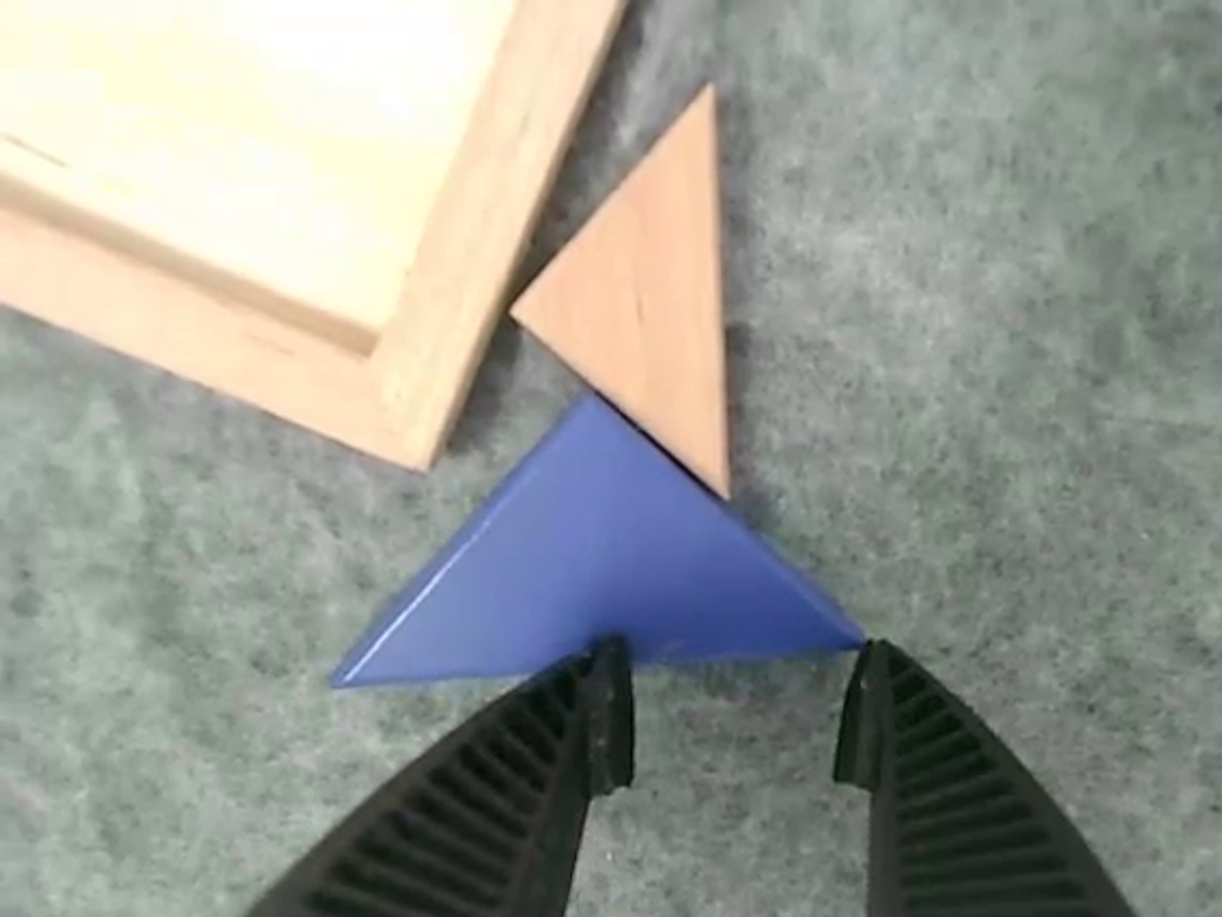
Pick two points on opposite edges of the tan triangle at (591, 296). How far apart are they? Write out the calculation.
Actual span ≈ 2.3 cm
Endpoints: (518, 299), (721, 291)
Apparent span = √((721 − 518)² + (299 − 291)²) = 203 px
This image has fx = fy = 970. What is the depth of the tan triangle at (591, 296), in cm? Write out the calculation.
Distance = focal length × actual span ÷ apparent span = 970 × 2.3 ÷ 203 = 11.0 cm
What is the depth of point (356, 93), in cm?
11.3
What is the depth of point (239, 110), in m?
0.112
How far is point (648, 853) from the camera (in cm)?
13.2
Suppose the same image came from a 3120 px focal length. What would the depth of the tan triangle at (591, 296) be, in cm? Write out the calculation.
Distance = focal length × actual span ÷ apparent span = 3120 × 2.3 ÷ 203 = 35.3 cm
